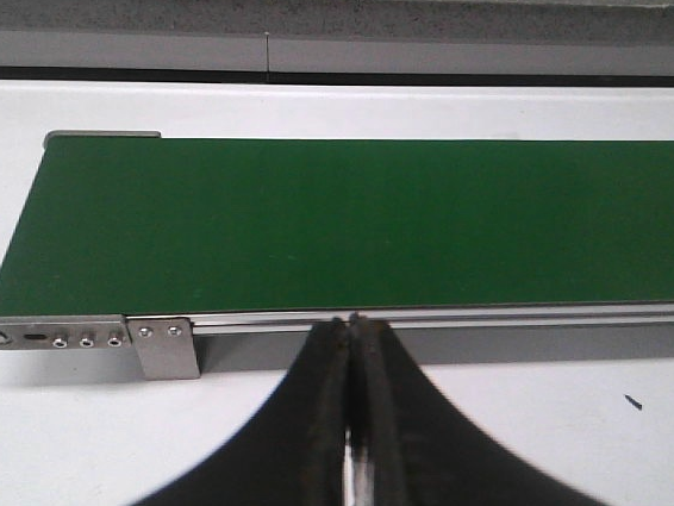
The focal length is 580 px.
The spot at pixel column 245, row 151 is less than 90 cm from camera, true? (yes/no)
Yes.

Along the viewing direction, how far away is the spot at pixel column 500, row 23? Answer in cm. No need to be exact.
54 cm.

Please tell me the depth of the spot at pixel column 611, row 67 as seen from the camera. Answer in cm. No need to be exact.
59 cm.

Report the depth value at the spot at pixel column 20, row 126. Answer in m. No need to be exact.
0.51 m.

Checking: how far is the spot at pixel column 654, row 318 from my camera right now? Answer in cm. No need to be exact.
36 cm.

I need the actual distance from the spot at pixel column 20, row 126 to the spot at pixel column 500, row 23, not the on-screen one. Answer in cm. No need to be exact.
44 cm.

